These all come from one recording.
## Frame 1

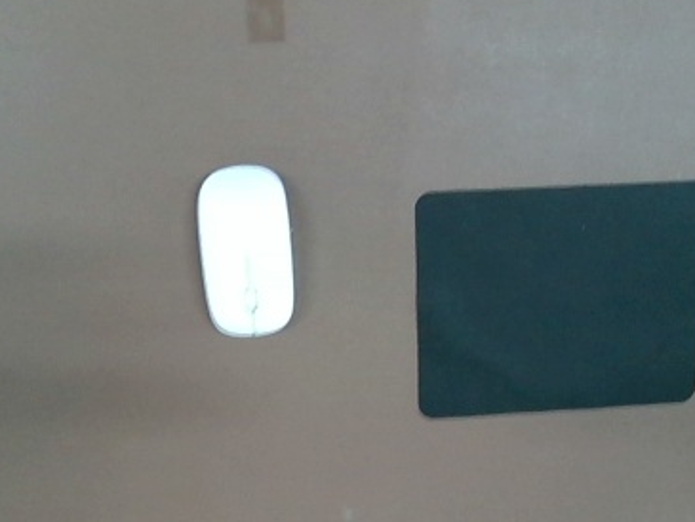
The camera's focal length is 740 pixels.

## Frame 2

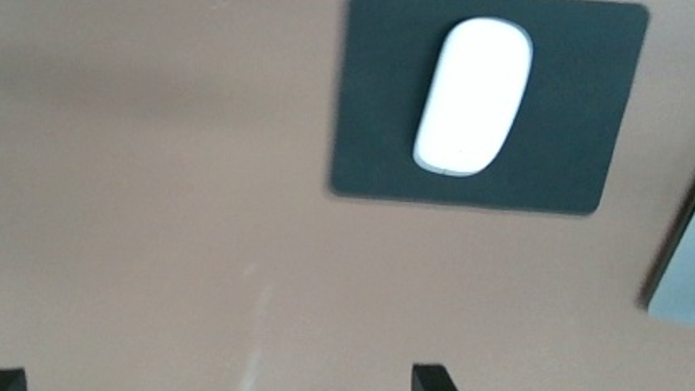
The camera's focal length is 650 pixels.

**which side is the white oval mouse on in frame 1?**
Left

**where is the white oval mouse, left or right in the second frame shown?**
Right

